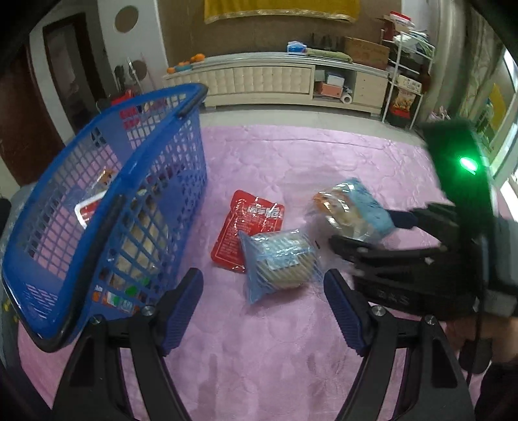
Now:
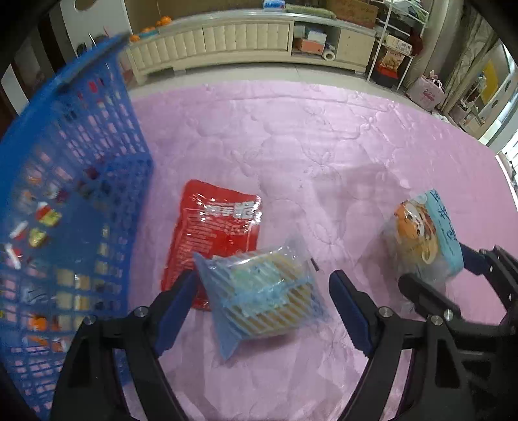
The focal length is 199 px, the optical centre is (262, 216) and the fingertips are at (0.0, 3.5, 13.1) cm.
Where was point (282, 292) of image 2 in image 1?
[295, 255]
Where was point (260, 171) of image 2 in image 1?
[284, 190]
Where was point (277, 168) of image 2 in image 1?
[296, 188]
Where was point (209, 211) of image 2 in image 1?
[249, 210]
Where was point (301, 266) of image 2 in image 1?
[308, 241]
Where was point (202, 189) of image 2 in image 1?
[245, 196]
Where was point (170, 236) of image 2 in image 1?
[221, 223]
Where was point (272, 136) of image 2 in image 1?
[292, 168]
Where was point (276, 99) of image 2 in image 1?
[297, 141]
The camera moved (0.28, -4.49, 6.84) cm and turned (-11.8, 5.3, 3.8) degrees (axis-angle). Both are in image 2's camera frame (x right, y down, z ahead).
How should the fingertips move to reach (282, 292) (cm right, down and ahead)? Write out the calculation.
Same point in image 1: (295, 255)
Lens distortion: small
Without the rotation = (295, 255) rotated by (11.8, -5.3, -3.8) degrees = (277, 212)
Shift in y = 212 - 292 = -80 px
Pixels from centre = 212 - 216 = -4 px
Depth = (focal length * move down - pixels from centre * move ahead) / shift = (199 * (-4.49) - (-4) * 6.84) / (-80) = (-893.51 - (-27.36)) / (-80) = -866.15 / (-80) = 10.8 cm
Right of the camera ≈ 1.2 cm
Down from the camera ≈ 4.3 cm
Offset = (right, down, depth) - fingertips = (1.2, 4.3, 10.8) - (0.0, 3.5, 13.1) = (1.2, 0.8, -2.3) cm
Between the fingers? yes
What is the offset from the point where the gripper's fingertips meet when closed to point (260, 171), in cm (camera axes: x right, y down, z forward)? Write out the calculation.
Same point in image 1: (284, 190)
Lens distortion: small
Without the rotation = (284, 190) rotated by (11.8, -5.3, -3.8) degrees = (263, 146)
Shift in y = 146 - 171 = -25 px
Pixels from centre = 146 - 216 = -70 px
Depth = (focal length * move down - pixels from centre * move ahead) / shift = (199 * (-4.49) - (-70) * 6.84) / (-25) = (-893.51 - (-478.8)) / (-25) = -414.71 / (-25) = 16.6 cm
Right of the camera = (x - centre x) * depth / focal length = (260 - 262) * 16.6 / 199 = -0.2 cm
Down from the camera = (y - centre y) * depth / focal length = (171 - 216) * 16.6 / 199 = -3.8 cm
Offset = (right, down, depth) - fingertips = (-0.2, -3.8, 16.6) - (0.0, 3.5, 13.1) = (-0.2, -7.3, 3.5) cm
Between the fingers? no
